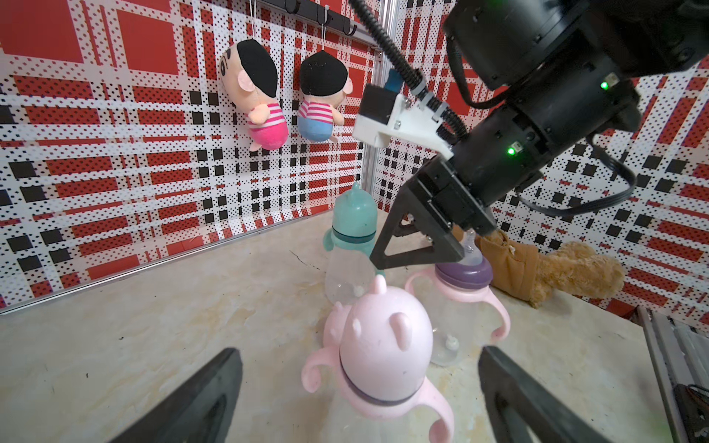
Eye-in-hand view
The depth of the spot at (548, 138) is 0.16 meters.
The distance from the camera to the brown plush toy at (568, 268) is 0.44 meters.
Behind the spot at (202, 361), at a greater camera distance, sits the spot at (371, 148), by 0.55 meters.
The estimated distance from the spot at (371, 148) to the brown plush toy at (568, 268) is 0.62 meters.
The spot at (170, 225) is at a depth of 0.52 meters.
